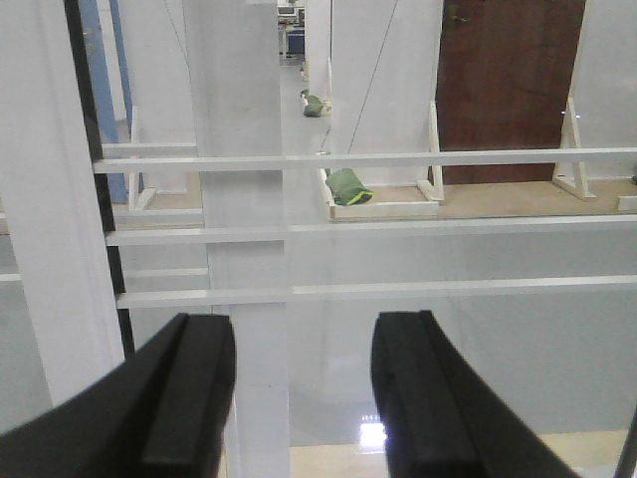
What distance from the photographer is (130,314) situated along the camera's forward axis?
492 mm

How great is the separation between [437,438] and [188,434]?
1.48 inches

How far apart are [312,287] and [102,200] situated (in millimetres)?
215

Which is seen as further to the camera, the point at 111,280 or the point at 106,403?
the point at 111,280

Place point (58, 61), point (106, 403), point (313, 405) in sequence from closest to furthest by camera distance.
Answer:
1. point (106, 403)
2. point (58, 61)
3. point (313, 405)

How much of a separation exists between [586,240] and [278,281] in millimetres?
294

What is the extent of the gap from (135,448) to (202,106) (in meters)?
0.390

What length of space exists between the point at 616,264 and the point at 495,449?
1.626ft

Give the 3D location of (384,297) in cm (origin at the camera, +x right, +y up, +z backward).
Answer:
(7.5, -7.8, -48.6)

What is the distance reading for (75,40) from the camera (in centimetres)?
40.8

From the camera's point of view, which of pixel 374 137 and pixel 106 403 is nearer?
pixel 106 403

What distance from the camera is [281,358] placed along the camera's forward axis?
50.6 centimetres

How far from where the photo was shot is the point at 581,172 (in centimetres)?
44.8

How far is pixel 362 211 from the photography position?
0.456 m

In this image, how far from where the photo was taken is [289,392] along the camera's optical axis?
531 millimetres

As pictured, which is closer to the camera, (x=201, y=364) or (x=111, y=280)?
(x=201, y=364)

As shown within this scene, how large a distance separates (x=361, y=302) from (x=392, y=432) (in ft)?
1.341

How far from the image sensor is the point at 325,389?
0.537 m

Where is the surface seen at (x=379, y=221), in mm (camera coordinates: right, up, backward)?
(66, -3, -458)

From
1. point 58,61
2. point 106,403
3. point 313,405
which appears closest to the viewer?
point 106,403

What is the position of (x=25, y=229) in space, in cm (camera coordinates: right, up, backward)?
(-25.4, -1.0, -44.4)

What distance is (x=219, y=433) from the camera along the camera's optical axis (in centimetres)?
9.2

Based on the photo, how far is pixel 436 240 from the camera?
18.08 inches
